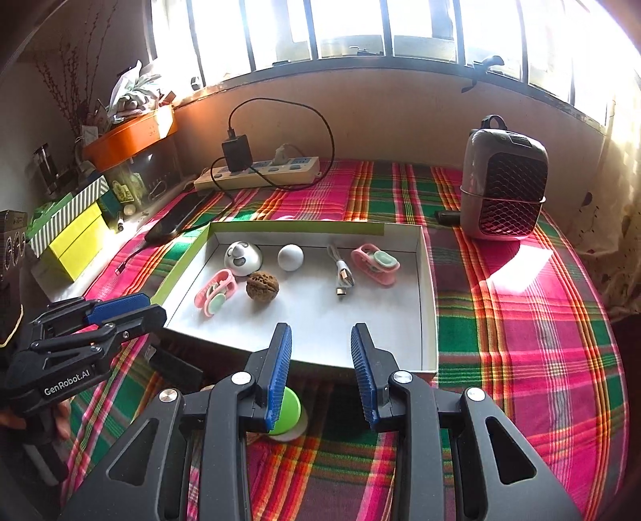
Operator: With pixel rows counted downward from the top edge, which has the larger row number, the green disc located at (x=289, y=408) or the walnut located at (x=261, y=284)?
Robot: the green disc
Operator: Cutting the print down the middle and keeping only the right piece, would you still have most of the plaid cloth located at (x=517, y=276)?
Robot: yes
